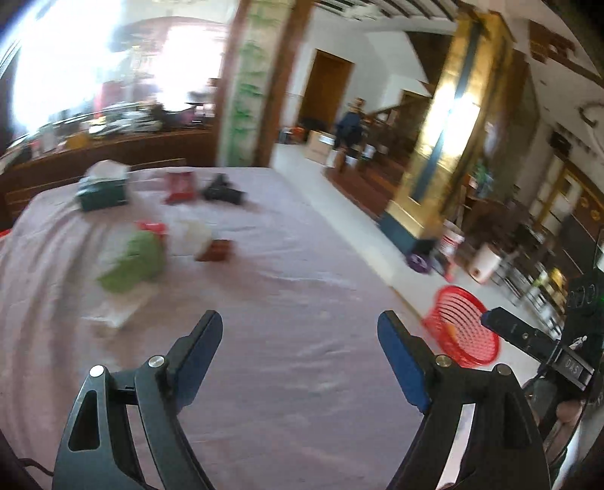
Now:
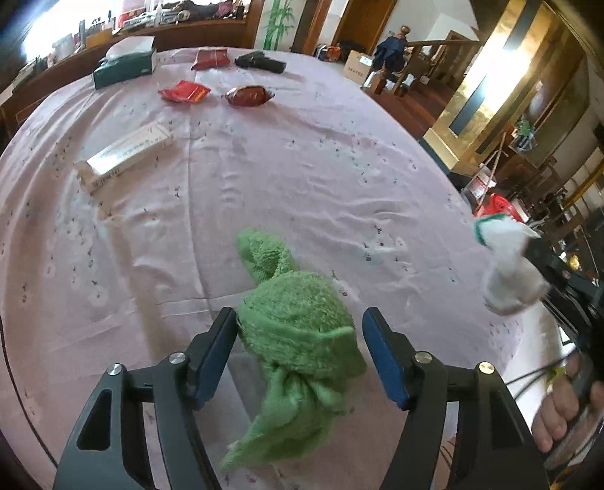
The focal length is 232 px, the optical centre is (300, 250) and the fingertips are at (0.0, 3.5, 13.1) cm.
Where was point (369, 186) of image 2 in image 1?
[316, 331]
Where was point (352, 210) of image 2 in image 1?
[301, 359]
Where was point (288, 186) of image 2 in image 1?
[251, 347]
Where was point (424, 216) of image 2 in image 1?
[362, 346]
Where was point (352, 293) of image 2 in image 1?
[303, 421]
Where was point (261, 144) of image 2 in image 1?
[227, 309]
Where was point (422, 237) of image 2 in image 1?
[358, 366]
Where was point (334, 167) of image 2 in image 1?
[288, 321]
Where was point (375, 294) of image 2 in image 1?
[319, 419]
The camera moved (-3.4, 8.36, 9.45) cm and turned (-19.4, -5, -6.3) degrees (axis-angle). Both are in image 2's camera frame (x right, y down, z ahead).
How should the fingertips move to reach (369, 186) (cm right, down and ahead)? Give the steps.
Same point in image 1: (316, 331)
Lens distortion: too large to triangulate
Estimated depth ≈ 25.3 cm
Right of the camera ≈ 8.0 cm
Down from the camera ≈ -7.5 cm
Offset = (right, down, depth) - fingertips = (8.0, -7.5, 25.3) - (0.0, 3.5, 13.1) = (8.0, -11.0, 12.2) cm
Would closing now pinch that exact spot? no
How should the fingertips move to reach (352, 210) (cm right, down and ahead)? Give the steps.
Same point in image 1: (301, 359)
Lens distortion: too large to triangulate
Estimated depth ≈ 22.5 cm
Right of the camera = (x - centre x) × depth / focal length = (352 - 300) × 22.5 / 232 = 5.0 cm
Down from the camera = (y - centre y) × depth / focal length = (210 - 250) × 22.5 / 232 = -3.9 cm
Offset = (right, down, depth) - fingertips = (5.0, -3.9, 22.5) - (0.0, 3.5, 13.1) = (5.0, -7.4, 9.4) cm
Would closing now pinch that exact spot? no
